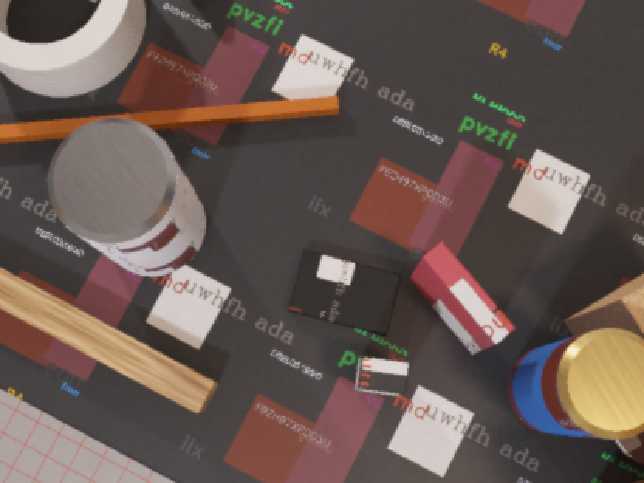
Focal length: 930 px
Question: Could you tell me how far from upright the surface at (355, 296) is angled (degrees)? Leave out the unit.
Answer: 90

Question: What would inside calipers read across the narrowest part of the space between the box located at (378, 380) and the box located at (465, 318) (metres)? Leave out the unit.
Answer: 0.04

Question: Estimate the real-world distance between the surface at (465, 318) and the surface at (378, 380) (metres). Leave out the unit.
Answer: 0.06

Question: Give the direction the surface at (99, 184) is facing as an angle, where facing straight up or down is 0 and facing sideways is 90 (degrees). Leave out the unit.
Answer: 0

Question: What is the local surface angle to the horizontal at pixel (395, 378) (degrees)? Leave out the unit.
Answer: 0

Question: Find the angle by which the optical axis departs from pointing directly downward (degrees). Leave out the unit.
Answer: 10

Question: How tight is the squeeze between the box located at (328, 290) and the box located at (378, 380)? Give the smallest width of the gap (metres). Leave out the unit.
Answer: 0.02

